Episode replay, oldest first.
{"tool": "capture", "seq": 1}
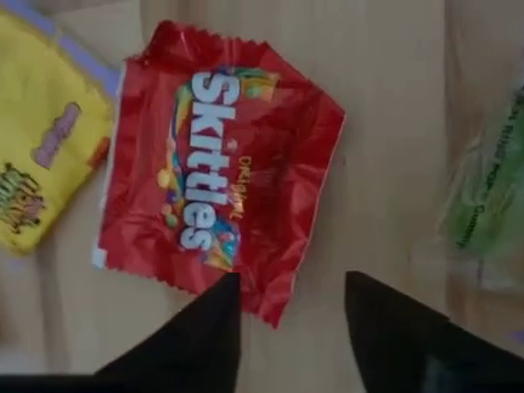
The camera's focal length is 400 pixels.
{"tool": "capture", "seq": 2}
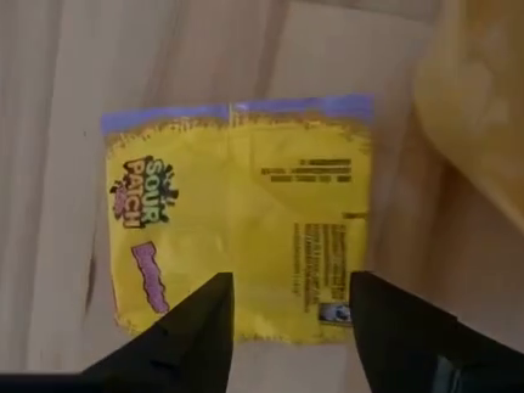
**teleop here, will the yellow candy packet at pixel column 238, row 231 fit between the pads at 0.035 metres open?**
no

